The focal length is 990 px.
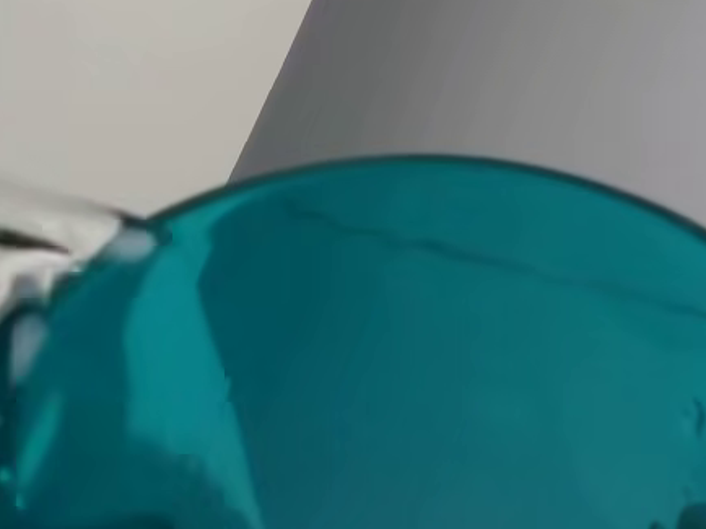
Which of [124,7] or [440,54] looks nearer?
[124,7]

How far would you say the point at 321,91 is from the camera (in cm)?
56.4

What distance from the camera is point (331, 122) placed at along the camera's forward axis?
55.4 cm

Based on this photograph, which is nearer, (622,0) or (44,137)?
(44,137)

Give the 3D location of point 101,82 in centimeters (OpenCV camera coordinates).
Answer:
(-7.6, -5.5, 30.6)

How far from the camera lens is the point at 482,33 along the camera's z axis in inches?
22.06

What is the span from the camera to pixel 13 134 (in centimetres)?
27.3

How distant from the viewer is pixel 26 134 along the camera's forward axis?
0.278 metres

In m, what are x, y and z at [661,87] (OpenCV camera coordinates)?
(0.163, -0.094, 0.523)

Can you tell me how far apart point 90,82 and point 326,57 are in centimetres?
28.6

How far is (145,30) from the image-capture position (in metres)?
0.321

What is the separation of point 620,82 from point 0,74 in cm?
35.9

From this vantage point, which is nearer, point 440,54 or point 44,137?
point 44,137

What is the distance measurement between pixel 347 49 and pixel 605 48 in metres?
0.145

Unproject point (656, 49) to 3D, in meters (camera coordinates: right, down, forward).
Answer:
(0.164, -0.116, 0.534)

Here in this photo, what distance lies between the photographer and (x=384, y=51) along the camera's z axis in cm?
56.8

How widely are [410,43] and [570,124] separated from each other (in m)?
0.106

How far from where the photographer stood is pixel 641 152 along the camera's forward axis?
0.509 m

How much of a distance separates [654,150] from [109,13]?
30.9 cm

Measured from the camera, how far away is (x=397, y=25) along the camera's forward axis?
1.880ft
